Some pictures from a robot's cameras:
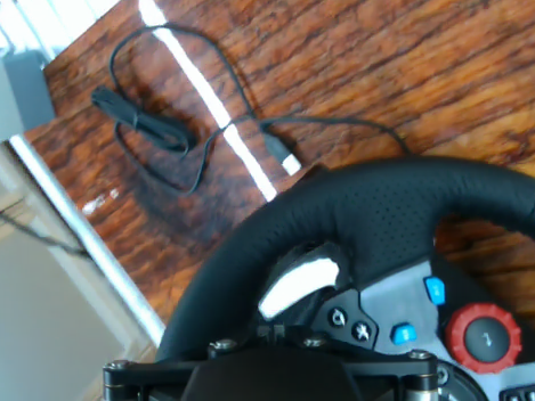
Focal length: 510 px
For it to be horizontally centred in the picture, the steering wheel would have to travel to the left.
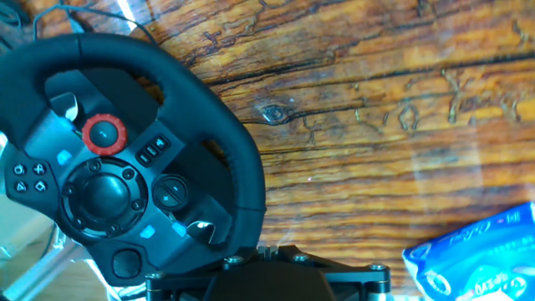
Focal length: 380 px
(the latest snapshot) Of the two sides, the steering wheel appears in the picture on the left.
